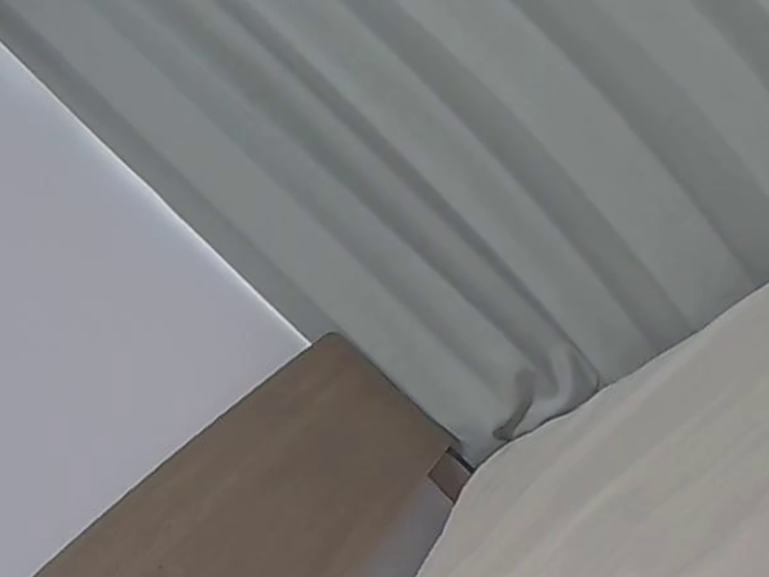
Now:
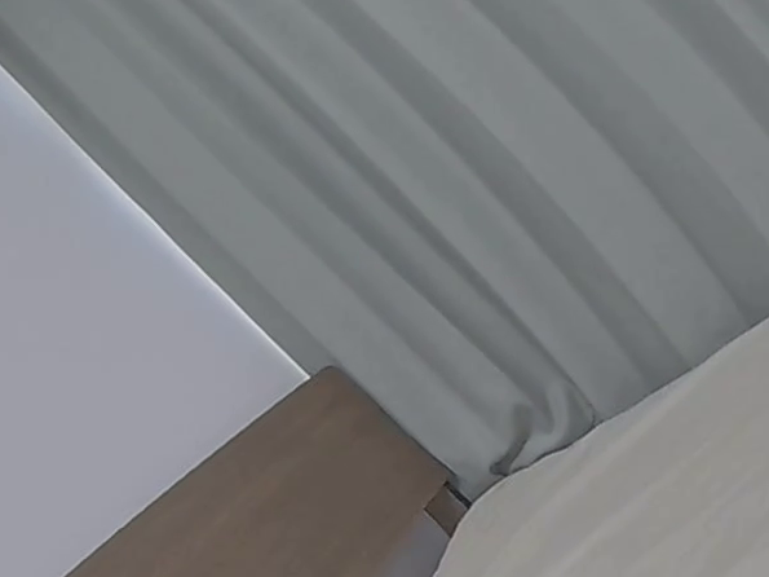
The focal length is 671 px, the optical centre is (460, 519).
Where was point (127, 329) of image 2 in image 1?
[127, 297]
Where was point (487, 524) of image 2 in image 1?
[492, 488]
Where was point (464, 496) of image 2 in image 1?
[467, 462]
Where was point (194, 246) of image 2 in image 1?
[194, 214]
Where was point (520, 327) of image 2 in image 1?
[523, 291]
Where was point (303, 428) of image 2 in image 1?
[306, 394]
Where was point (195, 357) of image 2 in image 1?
[197, 325]
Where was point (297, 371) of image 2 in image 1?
[299, 338]
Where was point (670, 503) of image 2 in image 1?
[676, 463]
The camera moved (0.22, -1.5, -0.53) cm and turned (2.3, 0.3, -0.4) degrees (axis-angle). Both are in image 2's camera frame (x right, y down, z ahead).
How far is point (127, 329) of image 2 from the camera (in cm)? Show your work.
Same point in image 1: (127, 297)
Lens distortion: too large to triangulate
Depth ~ 131.5 cm
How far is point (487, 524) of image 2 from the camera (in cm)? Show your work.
Same point in image 1: (492, 488)
Lens distortion: small
Without the rotation = (492, 488) rotated by (-2.3, -0.3, 0.4) degrees = (489, 515)
Parallax in y = 515 - 524 = -9 px, too small to triangulate
Depth ~ 135.1 cm
